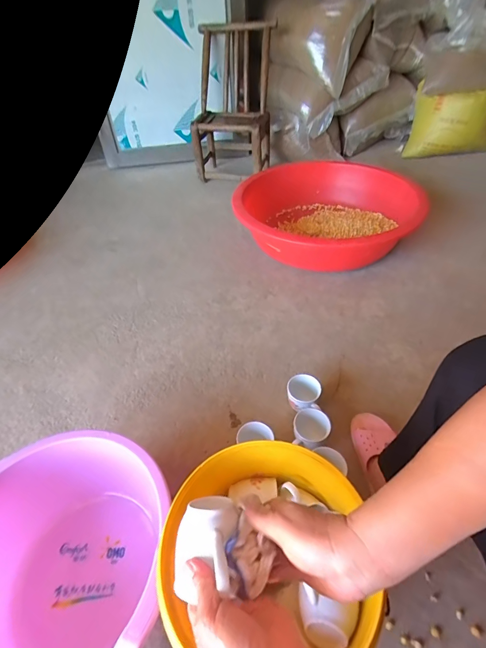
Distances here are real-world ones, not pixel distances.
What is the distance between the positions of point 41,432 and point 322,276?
0.940 metres

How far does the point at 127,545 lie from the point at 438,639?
1.757ft

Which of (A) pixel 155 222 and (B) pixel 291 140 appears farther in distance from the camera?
(B) pixel 291 140

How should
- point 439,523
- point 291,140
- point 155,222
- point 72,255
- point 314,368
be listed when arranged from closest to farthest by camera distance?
point 439,523
point 314,368
point 72,255
point 155,222
point 291,140

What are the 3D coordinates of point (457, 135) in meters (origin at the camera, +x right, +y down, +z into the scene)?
(1.107, -0.976, 1.718)

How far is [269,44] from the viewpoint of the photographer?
1407mm

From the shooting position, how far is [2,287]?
48.15 inches

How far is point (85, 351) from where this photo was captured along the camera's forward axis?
0.971m

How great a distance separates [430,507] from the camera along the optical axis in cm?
25.9

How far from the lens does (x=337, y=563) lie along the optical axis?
265 millimetres

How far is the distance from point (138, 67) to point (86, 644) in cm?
199.8

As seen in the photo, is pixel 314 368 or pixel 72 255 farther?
pixel 72 255

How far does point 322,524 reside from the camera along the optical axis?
283 millimetres

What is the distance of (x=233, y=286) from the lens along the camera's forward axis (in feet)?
3.753

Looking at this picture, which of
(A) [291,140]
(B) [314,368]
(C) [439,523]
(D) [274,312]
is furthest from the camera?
(A) [291,140]

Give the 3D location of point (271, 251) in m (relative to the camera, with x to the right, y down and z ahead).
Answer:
(0.102, -0.258, 1.186)

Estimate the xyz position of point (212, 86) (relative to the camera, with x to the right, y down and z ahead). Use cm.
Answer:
(-14.5, -112.1, 156.9)

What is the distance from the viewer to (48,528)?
0.635m

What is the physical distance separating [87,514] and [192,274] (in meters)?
0.787

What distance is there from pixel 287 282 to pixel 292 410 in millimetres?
492

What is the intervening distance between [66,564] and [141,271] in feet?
2.872

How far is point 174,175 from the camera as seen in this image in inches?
67.93

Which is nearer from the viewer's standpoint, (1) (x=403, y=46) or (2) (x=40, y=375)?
(2) (x=40, y=375)
